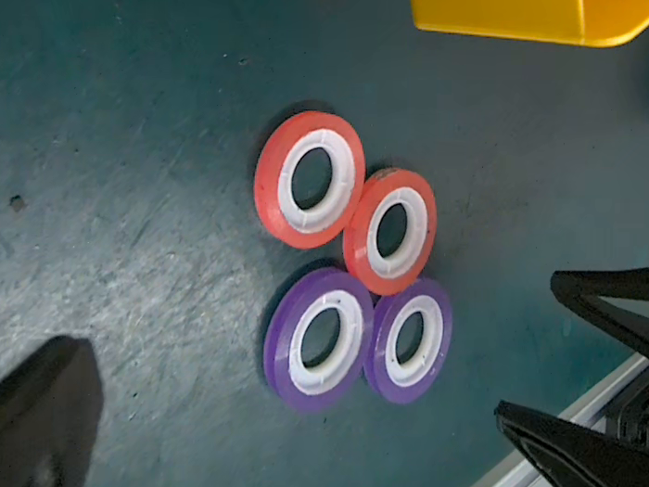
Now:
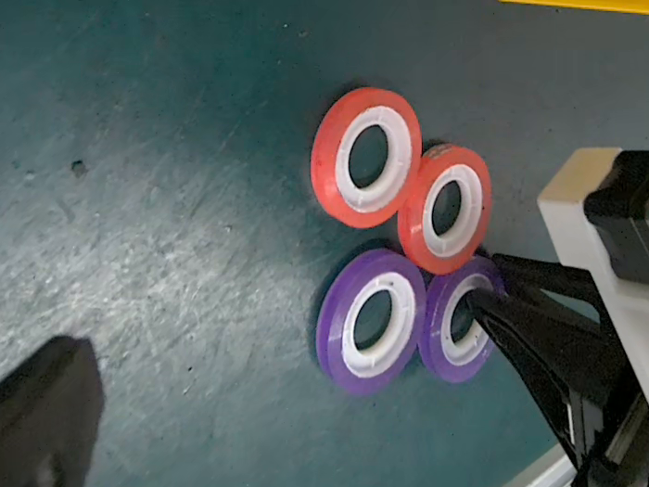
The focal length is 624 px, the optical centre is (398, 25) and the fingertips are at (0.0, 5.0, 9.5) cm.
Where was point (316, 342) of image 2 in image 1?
[264, 362]
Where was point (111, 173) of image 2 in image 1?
[50, 206]
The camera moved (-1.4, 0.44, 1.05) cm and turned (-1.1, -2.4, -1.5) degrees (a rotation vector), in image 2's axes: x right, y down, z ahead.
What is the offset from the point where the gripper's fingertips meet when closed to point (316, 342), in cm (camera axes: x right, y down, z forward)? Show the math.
In image 1: (264, 362)
Lens distortion: small
Without the rotation = (264, 362) rotated by (1.1, 2.4, 1.5) degrees = (284, 341)
Shift in x = 284 - 316 = -32 px
Pixels from centre = 284 - 398 = -114 px
Depth = (focal length * move right - pixels from centre * move ahead) / shift = (624 * (-1.4) - (-114) * 1.05) / (-32) = (-873.6 - (-119.7)) / (-32) = -753.9 / (-32) = 23.6 cm
Right of the camera ~ -3.1 cm
Down from the camera ~ 11.2 cm
Offset = (right, down, depth) - fingertips = (-3.1, 11.2, 23.6) - (0.0, 5.0, 9.5) = (-3.1, 6.2, 14.1) cm
Between the fingers? no
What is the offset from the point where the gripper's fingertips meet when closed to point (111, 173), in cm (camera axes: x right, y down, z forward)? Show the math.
In image 1: (50, 206)
Lens distortion: small
Without the rotation = (50, 206) rotated by (1.1, 2.4, 1.5) degrees = (81, 181)
Shift in x = 81 - 111 = -30 px
Pixels from centre = 81 - 398 = -317 px
Depth = (focal length * move right - pixels from centre * move ahead) / shift = (624 * (-1.4) - (-317) * 1.05) / (-30) = (-873.6 - (-332.85)) / (-30) = -540.75 / (-30) = 18.0 cm
Right of the camera ~ -8.3 cm
Down from the camera ~ 4.0 cm
Offset = (right, down, depth) - fingertips = (-8.3, 4.0, 18.0) - (0.0, 5.0, 9.5) = (-8.3, -1.0, 8.5) cm
Between the fingers? no
